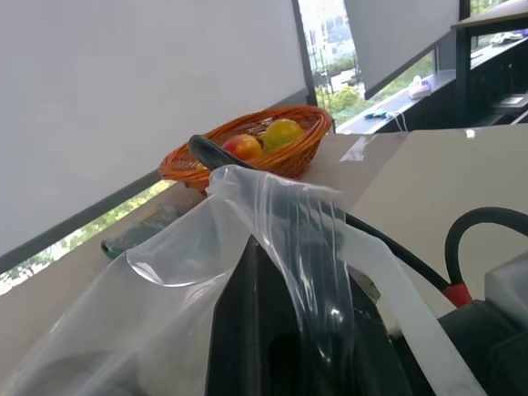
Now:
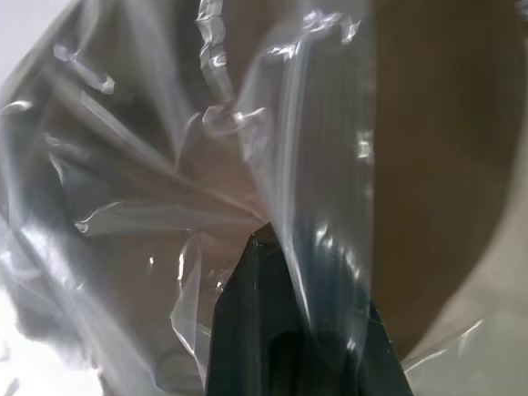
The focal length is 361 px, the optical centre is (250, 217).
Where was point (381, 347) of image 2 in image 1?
on the gripper
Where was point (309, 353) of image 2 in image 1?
on the gripper
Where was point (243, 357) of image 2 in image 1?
on the gripper
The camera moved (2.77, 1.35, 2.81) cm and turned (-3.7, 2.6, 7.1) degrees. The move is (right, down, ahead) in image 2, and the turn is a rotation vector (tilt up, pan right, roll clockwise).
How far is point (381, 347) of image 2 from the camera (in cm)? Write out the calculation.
Same point in image 1: it moves with the camera, so can't triangulate
Estimated depth ≈ 6.1 cm
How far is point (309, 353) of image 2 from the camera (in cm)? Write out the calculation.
Same point in image 1: it moves with the camera, so can't triangulate
Estimated depth ≈ 6.4 cm
